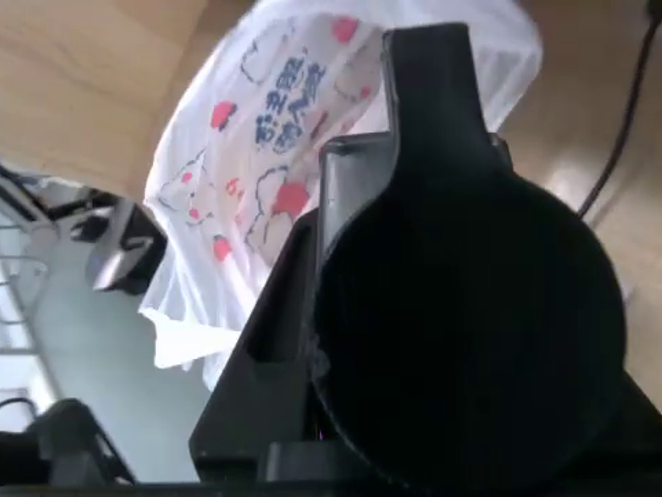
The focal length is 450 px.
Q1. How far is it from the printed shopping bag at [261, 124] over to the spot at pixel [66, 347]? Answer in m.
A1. 2.334 m.

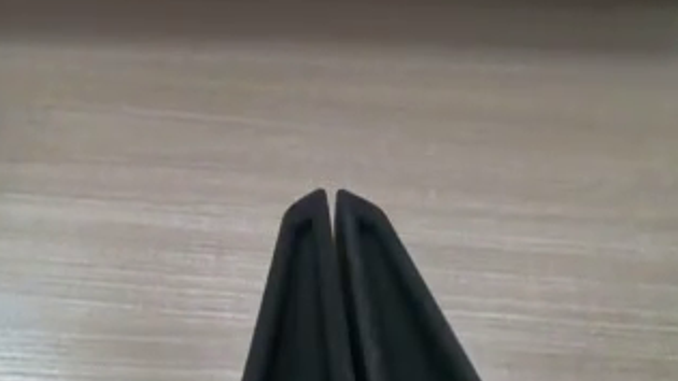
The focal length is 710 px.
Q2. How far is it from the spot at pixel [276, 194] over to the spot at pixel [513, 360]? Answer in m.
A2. 0.168 m.

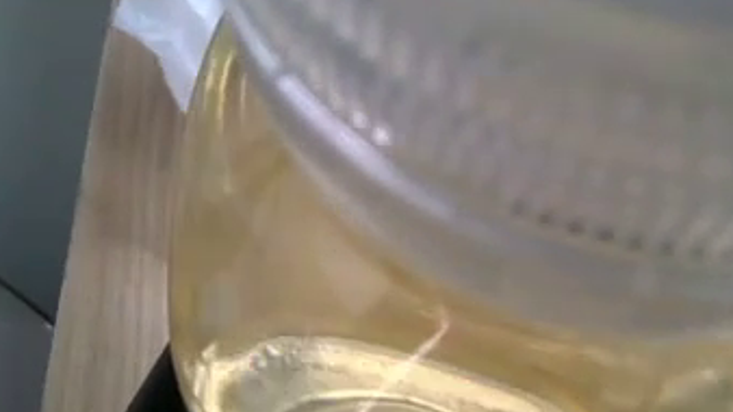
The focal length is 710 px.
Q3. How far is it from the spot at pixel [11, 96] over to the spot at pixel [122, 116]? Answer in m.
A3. 0.944 m.

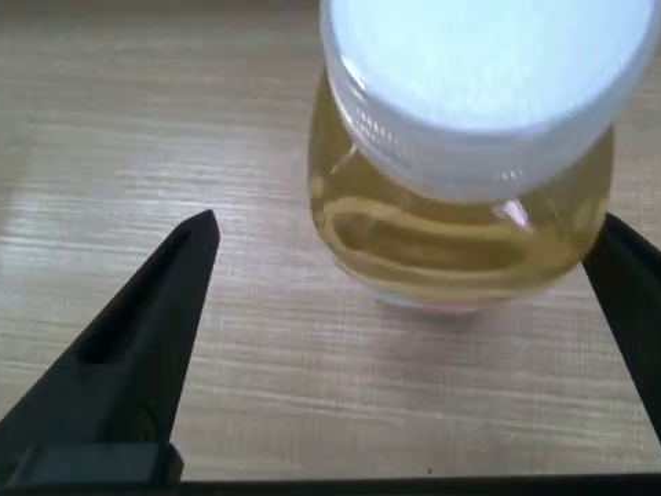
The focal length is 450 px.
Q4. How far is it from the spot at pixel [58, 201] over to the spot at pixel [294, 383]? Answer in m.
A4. 0.180 m.

